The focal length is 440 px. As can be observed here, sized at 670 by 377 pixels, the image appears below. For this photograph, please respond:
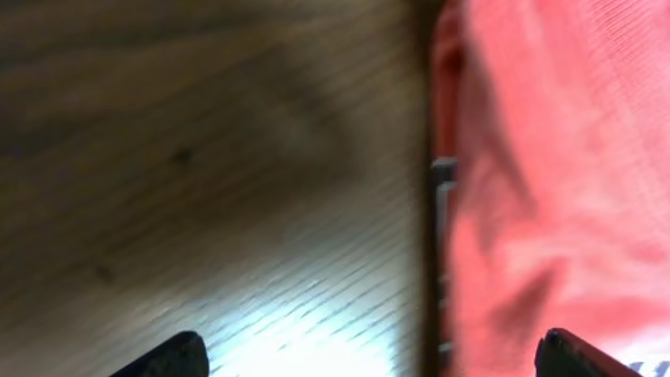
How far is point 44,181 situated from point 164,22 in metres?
0.053

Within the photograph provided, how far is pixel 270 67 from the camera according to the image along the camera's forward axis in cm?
13.4

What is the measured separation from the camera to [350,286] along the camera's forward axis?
144mm

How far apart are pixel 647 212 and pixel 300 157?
0.354ft

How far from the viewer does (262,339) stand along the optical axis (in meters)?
0.137

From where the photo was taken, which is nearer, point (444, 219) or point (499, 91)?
point (499, 91)

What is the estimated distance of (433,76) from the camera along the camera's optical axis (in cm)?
14.6

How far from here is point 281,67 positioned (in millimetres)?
135

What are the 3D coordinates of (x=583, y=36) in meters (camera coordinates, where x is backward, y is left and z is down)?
(-0.117, -0.069, -0.043)

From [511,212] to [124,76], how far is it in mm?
114

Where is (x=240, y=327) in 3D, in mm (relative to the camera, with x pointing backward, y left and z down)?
(-135, 28, 42)

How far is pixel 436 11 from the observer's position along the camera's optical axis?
0.147 metres

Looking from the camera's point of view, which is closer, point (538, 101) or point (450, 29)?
point (538, 101)

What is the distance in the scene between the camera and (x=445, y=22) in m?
0.143

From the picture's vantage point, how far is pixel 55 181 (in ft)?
0.399

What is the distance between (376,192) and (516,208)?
44mm

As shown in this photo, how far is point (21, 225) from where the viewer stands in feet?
0.394

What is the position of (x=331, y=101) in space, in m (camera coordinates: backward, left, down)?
(-0.139, 0.001, -0.027)

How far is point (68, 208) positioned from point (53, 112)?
2.5cm

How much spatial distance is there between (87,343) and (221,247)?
0.141 ft
